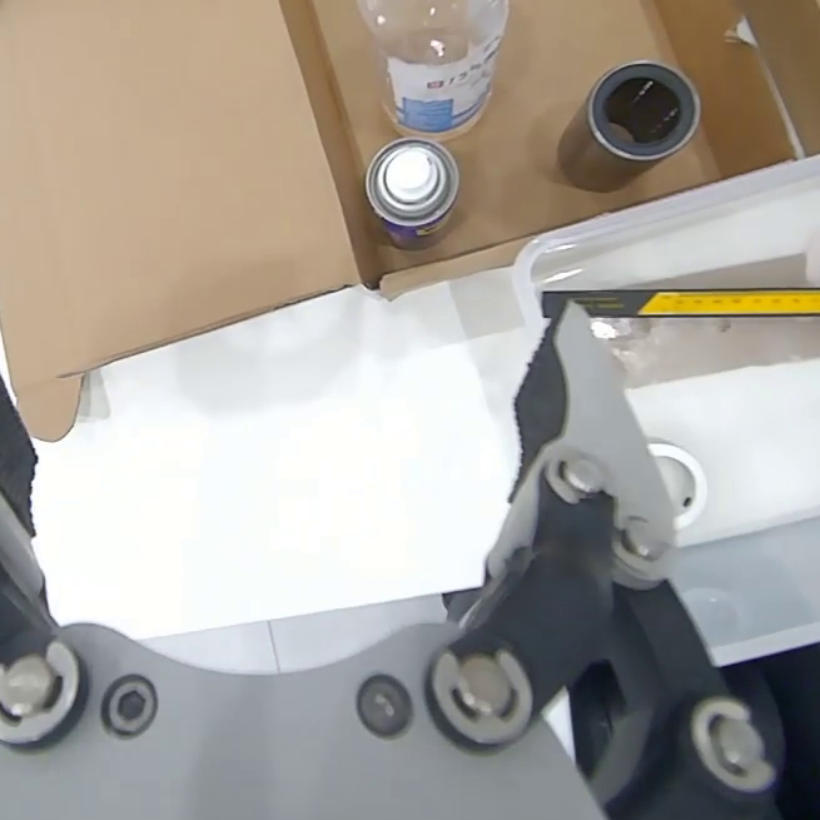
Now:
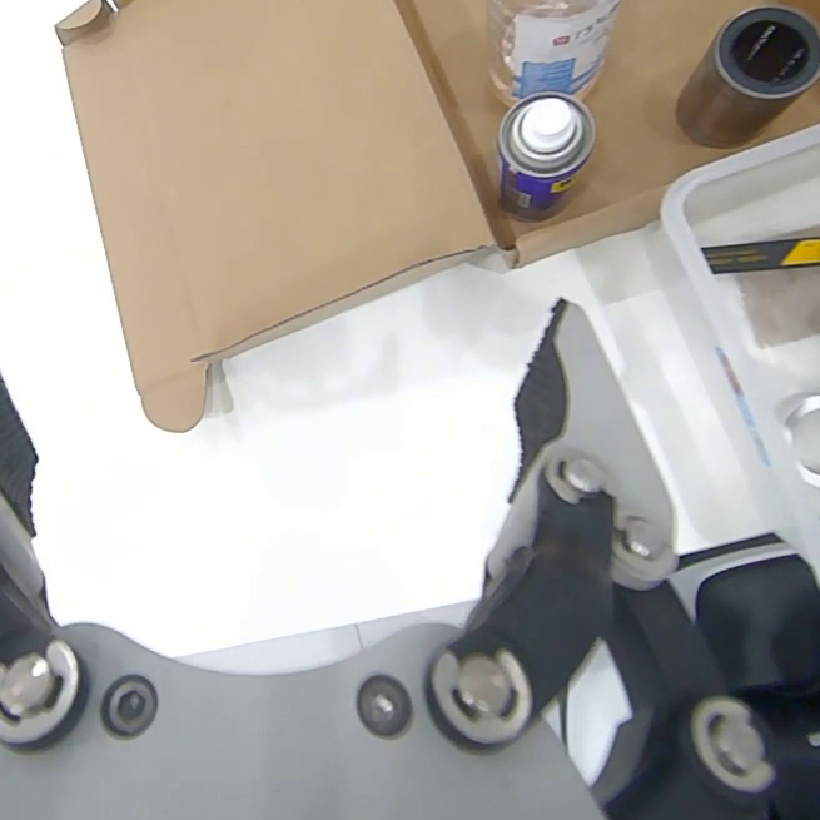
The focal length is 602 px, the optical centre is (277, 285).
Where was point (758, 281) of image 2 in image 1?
[615, 326]
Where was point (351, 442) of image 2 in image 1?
[222, 456]
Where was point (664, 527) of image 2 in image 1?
on the gripper
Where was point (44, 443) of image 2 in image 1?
out of view
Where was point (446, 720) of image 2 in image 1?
on the gripper
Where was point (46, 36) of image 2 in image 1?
out of view
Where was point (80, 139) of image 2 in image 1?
out of view
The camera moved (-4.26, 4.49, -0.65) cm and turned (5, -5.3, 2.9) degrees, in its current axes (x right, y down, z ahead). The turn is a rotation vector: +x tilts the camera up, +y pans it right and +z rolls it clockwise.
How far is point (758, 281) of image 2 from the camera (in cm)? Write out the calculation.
Same point in image 1: (615, 326)
Lens distortion: too large to triangulate
Estimated depth ~ 33.0 cm
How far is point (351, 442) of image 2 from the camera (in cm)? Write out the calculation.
Same point in image 1: (222, 456)
Lens distortion: small
Without the rotation = (222, 456) rotated by (-5, 5.3, -2.9) degrees = (287, 515)
Disparity in y = 515 - 442 = 73 px
Pixels from centre = 515 - 285 = 230 px
Depth = (focal length * move down - pixels from centre * move ahead) / disparity = (602 * 4.49 - 230 * (-0.65)) / 73 = (2702.98 - (-149.5)) / 73 = 2852.48 / 73 = 39.1 cm
